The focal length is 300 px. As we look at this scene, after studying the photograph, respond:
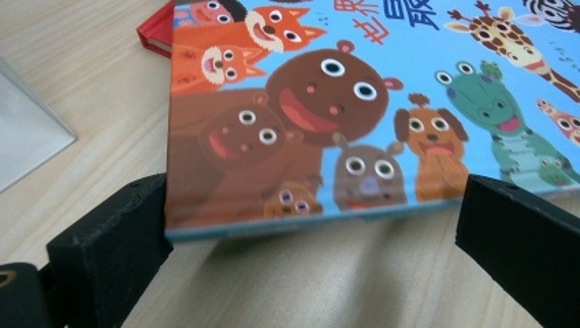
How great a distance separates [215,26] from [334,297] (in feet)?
0.373

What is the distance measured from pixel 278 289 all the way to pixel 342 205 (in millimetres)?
47

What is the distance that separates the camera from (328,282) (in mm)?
113

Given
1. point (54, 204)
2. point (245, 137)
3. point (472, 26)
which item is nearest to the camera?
point (245, 137)

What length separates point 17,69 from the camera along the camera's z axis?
145 mm

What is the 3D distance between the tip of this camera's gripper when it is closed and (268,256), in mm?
34

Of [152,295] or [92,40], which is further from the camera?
[92,40]

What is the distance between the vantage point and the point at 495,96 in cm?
11.6

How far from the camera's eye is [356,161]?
9.2 cm

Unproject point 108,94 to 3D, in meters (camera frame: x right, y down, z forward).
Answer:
(-0.088, -0.034, 0.144)

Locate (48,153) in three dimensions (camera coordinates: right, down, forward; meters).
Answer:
(-0.103, -0.004, 0.125)

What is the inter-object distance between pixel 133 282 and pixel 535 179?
0.403 ft

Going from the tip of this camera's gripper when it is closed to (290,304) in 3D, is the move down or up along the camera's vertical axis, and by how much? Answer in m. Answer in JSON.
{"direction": "down", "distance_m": 0.044}

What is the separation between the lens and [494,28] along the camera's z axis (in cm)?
14.7

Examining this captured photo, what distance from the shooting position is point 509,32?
0.482 ft

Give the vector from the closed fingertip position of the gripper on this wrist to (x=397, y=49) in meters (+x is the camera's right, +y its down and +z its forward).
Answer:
(0.035, -0.055, 0.010)

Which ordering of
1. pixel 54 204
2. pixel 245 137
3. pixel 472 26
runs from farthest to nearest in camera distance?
pixel 472 26, pixel 54 204, pixel 245 137

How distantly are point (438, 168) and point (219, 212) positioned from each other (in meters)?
0.069

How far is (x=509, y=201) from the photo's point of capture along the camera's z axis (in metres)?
0.070

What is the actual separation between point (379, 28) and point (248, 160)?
0.090 meters

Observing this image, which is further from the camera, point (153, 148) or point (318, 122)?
point (153, 148)

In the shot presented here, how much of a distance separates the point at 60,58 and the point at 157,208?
0.429 feet

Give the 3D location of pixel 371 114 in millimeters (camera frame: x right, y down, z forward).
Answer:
(28, -17, 102)

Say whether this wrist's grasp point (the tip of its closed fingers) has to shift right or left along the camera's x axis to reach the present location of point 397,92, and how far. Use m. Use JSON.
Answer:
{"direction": "right", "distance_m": 0.030}

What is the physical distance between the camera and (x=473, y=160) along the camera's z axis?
3.86 inches

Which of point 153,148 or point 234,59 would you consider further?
point 153,148

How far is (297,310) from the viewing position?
0.353 ft
